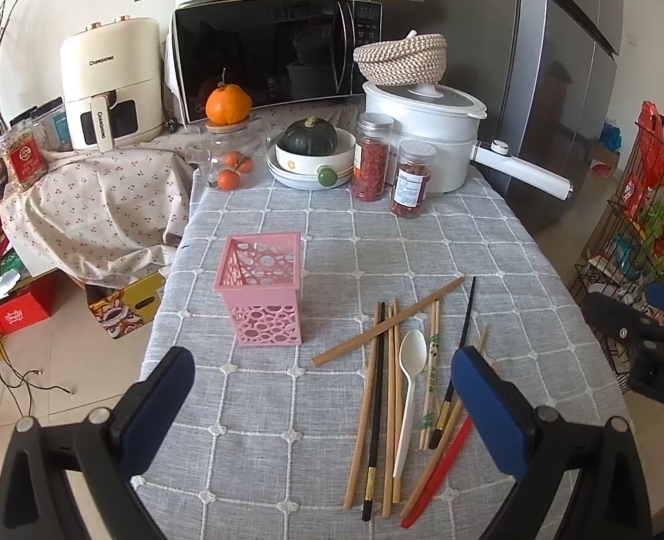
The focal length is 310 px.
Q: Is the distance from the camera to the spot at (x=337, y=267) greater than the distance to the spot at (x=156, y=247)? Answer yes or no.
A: no
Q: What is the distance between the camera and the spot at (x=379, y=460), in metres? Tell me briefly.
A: The camera is 0.238 m from the spot at (x=379, y=460).
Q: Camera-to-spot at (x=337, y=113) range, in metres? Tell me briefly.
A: I'd estimate 0.683 m.
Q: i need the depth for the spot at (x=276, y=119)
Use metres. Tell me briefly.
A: 0.621 m from the camera.
